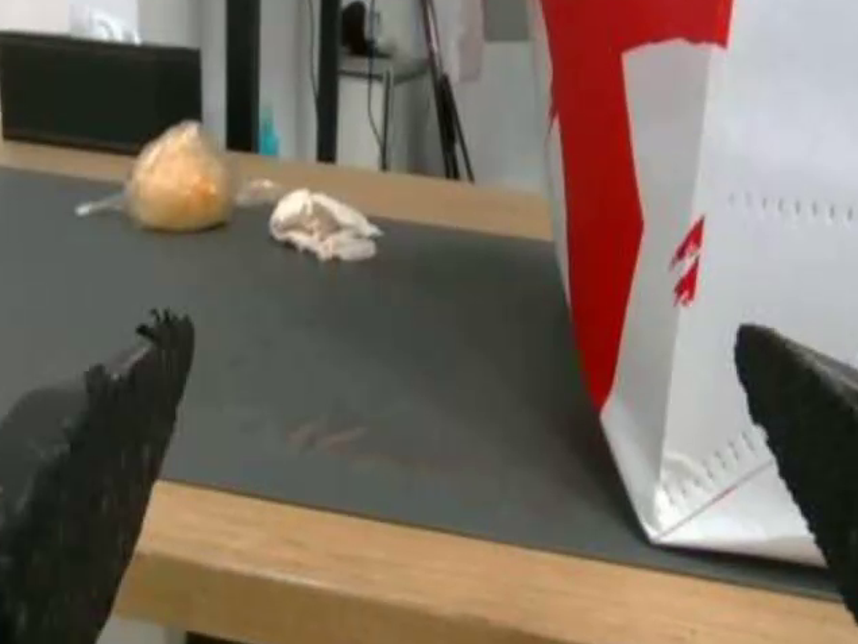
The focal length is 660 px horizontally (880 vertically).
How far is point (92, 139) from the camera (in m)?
0.78
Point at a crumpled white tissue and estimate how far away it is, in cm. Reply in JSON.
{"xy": [321, 227], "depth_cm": 53.1}
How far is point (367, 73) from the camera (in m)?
1.90
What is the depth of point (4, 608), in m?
0.07
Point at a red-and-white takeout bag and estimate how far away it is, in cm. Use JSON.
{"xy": [843, 189], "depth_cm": 20.9}
